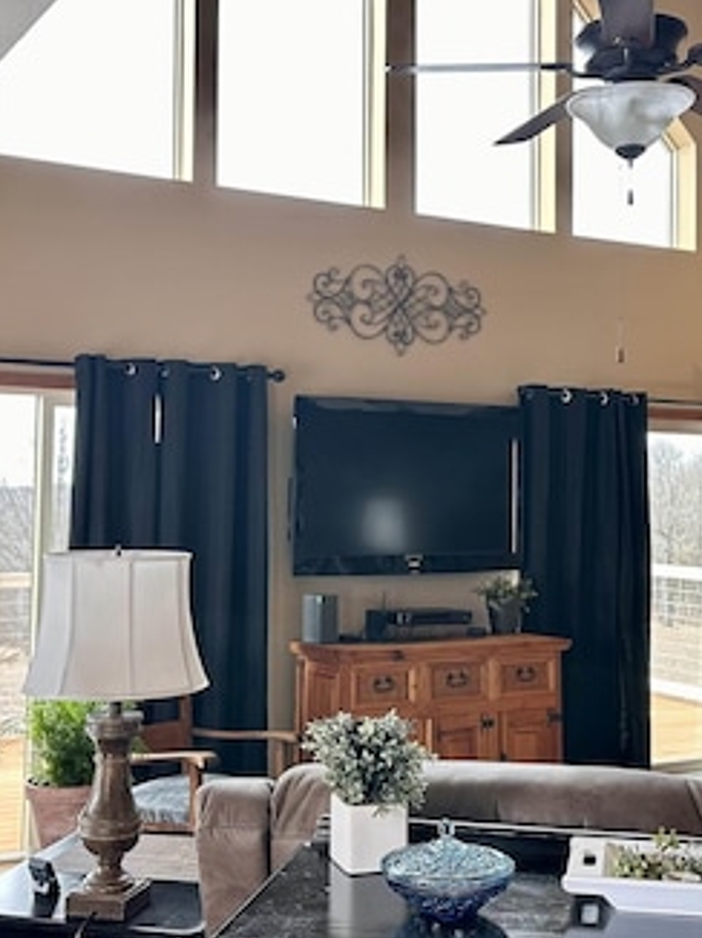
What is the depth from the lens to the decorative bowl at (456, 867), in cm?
189.8
